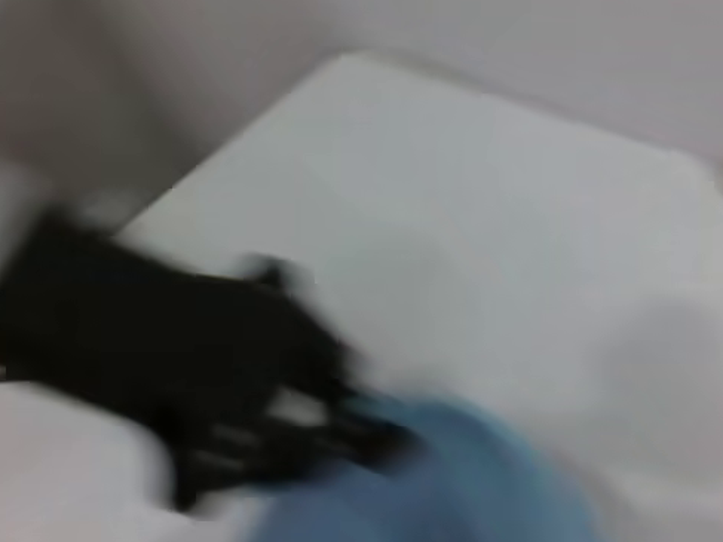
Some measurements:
Q: What distance is point column 223, row 526 from the camera at, in inches? Roughly is fine. Reply in plain English.
A: Its depth is about 18in.
Q: What distance is point column 480, row 100 from the camera at, in inches? Roughly is fine. Reply in plain English.
A: Its depth is about 25in.
Q: What distance is point column 624, row 155 from the camera at, in inches? Roughly is fine. Reply in plain English.
A: Its depth is about 21in.
Q: What distance is point column 599, row 420 from the camera at, in inches? Roughly is fine. Reply in plain English.
A: Its depth is about 16in.
Q: What distance is point column 346, row 149 from the camera at, in inches? Roughly is fine. Reply in plain English.
A: Its depth is about 26in.
Q: What distance is point column 293, row 8 from the camera at, in inches? Roughly is fine. Reply in plain English.
A: Its depth is about 29in.
Q: How far does point column 511, row 322 lie from the point of view of this shot, in inches? Roughly is fine. Reply in plain English.
A: Looks like 19in.
